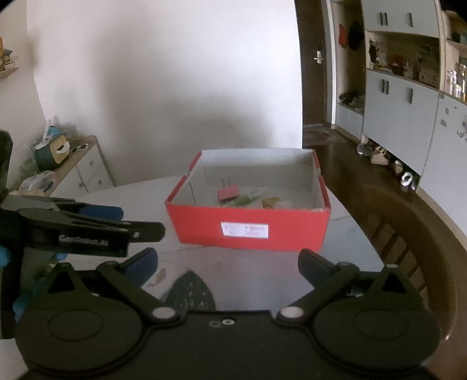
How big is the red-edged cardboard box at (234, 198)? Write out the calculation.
Physical size ~ 27.2 cm
Edge pixels: (167, 198), (329, 200)
Apparent size = sqrt((329 - 167)**2 + (200 - 198)**2) = 162 px
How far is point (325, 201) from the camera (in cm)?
31.5
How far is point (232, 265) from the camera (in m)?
0.37
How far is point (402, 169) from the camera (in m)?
1.58
